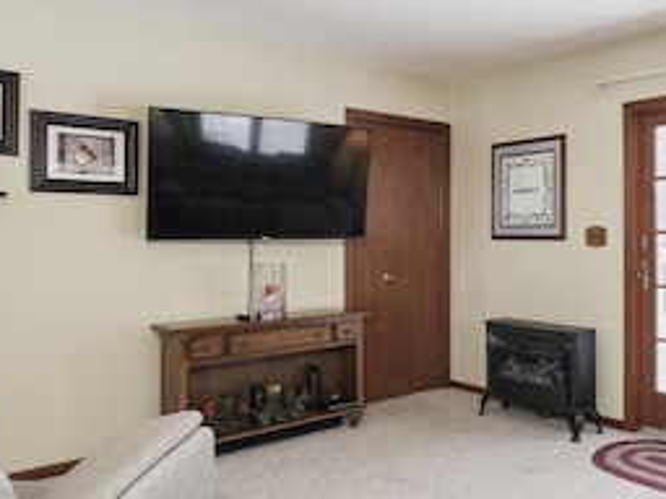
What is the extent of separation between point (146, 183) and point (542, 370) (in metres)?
2.50

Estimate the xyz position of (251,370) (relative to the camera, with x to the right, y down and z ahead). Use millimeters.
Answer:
(-420, 724, 4216)

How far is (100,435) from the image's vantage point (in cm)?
383

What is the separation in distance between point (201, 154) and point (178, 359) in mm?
1101

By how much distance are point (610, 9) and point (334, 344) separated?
2.53 m

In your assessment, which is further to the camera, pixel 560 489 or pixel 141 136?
pixel 141 136

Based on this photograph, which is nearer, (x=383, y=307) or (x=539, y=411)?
(x=539, y=411)

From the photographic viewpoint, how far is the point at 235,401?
410 cm

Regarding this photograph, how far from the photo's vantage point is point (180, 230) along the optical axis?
3.82 meters

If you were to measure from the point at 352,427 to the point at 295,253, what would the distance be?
116cm

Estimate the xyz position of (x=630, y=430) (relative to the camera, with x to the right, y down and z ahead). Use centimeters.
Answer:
(180, 110, 357)

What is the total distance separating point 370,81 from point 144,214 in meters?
1.72

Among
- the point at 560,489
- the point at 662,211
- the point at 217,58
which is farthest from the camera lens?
the point at 217,58

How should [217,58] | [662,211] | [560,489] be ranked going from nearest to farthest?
[560,489], [662,211], [217,58]

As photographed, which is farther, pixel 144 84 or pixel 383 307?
pixel 383 307

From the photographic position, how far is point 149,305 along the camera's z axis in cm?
397

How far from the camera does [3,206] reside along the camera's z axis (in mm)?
3645

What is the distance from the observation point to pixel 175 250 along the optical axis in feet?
13.2

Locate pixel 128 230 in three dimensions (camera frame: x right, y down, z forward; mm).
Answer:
(-1015, -120, 3911)

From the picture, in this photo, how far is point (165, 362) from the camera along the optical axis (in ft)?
12.6

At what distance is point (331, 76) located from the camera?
4423 mm

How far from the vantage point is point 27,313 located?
12.1 ft

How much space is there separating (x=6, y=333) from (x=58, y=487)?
6.65ft
